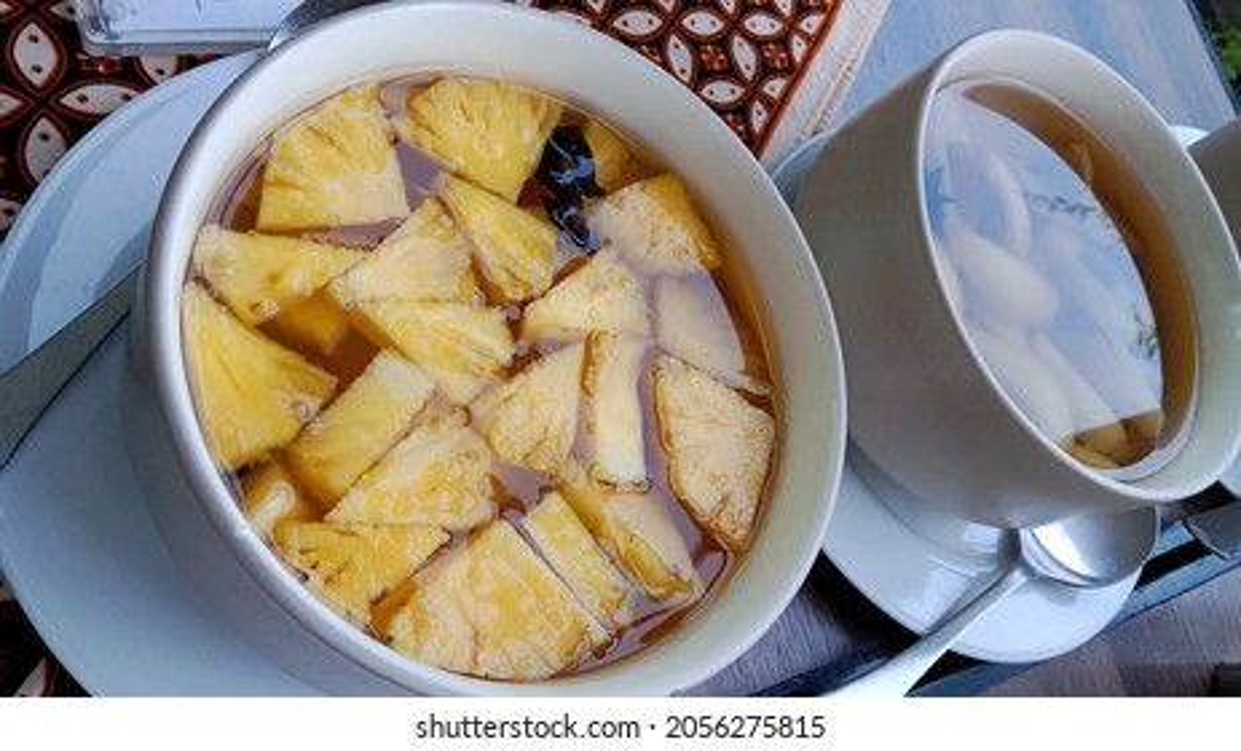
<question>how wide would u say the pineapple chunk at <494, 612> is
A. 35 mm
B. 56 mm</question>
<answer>A</answer>
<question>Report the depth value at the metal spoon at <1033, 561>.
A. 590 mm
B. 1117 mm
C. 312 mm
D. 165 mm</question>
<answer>A</answer>
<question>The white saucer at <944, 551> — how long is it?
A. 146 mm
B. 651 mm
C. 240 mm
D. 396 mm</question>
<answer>A</answer>
